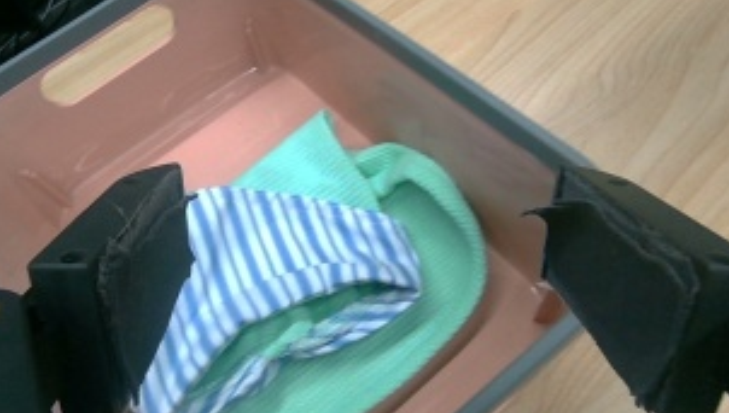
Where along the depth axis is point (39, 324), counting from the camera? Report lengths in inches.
2.7 inches
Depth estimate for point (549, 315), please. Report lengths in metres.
0.226 metres
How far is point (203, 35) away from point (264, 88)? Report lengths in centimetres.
4.9 centimetres
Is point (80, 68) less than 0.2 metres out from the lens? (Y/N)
N
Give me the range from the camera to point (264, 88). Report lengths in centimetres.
33.2 centimetres
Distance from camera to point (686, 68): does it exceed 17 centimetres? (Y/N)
Y
